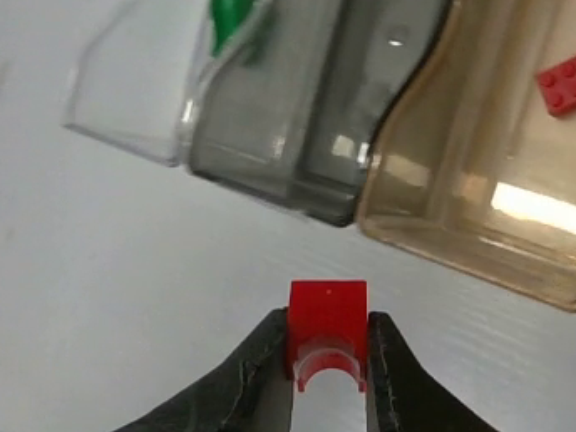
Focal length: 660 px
Depth comparison of the spot at (342, 270) and the spot at (523, 108): the farther is the spot at (342, 270).
Depth comparison of the spot at (444, 349) and the spot at (427, 57): the farther is the spot at (444, 349).
A string stretched from the spot at (531, 190) to the spot at (444, 349) would measure 74mm.
Relative to the camera, the spot at (531, 190) sits at a depth of 248mm.
Between the spot at (427, 57) and the spot at (523, 108), the distance is 52mm.
